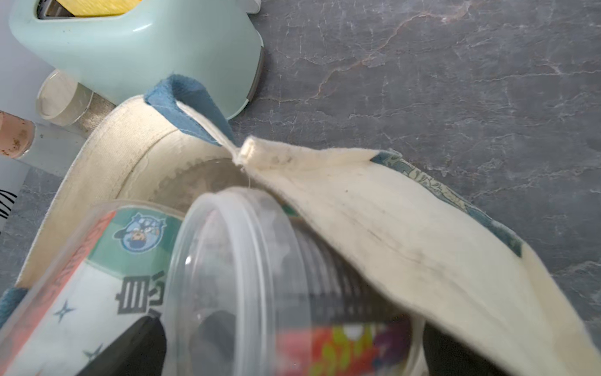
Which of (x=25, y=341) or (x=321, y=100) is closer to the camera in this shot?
(x=25, y=341)

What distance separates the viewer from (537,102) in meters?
0.273

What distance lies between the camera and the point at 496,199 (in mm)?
267

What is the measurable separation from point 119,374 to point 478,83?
344 mm

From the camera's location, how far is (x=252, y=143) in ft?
0.323

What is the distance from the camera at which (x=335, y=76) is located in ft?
1.118

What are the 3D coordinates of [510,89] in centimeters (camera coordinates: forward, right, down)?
(28.2, 20.5, -9.0)

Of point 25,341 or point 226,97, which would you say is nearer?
point 25,341

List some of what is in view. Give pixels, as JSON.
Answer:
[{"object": "clear-lidded jar", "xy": [242, 273]}]

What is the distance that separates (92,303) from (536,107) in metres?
0.355

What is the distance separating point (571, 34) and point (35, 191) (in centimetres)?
72.7

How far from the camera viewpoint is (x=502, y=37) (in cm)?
29.4

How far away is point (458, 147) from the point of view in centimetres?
28.5

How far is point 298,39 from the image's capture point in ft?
1.210

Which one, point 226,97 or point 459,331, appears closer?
point 459,331

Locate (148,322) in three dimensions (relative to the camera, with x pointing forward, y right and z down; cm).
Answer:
(8.7, -4.5, 3.6)

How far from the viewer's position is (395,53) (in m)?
0.325

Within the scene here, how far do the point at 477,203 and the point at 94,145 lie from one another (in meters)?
0.302
